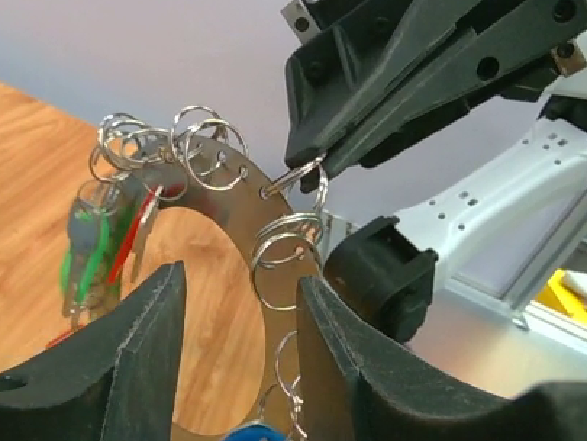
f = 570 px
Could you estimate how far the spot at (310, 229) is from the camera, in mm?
174
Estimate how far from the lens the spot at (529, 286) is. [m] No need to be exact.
0.81
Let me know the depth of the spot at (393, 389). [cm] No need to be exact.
8
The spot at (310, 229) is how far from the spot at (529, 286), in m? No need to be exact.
0.72
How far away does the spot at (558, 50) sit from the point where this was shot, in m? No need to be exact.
0.23
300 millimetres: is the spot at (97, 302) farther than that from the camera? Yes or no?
No.
